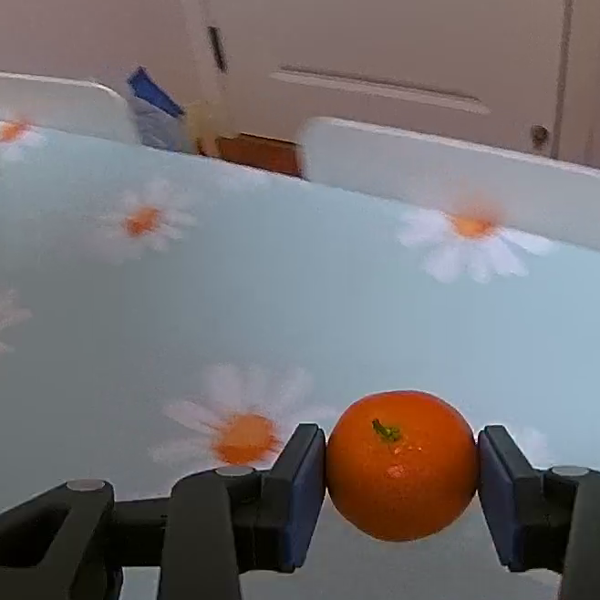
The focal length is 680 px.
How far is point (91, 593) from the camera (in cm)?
7.0
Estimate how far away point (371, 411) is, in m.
0.137
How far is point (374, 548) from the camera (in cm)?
20.1
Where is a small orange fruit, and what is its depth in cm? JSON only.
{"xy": [398, 453], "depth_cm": 12.7}
